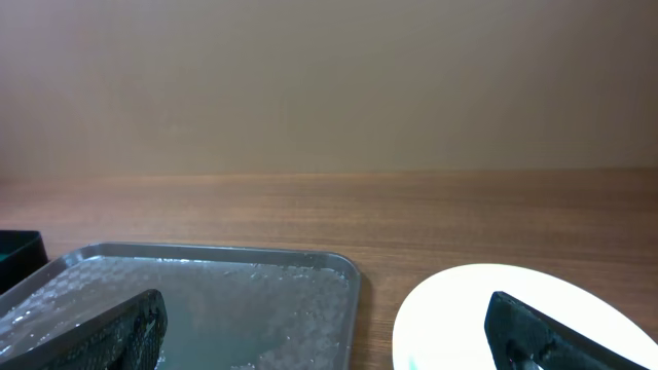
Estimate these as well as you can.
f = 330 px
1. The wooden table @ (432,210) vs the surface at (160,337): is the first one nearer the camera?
no
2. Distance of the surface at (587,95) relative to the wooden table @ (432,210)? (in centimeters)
around 30.4cm
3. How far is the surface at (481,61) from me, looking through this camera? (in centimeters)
around 51.2cm
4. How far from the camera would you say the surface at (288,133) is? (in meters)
around 0.620m
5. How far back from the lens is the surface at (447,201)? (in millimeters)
around 504mm
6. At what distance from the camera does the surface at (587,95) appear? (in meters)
around 0.509m
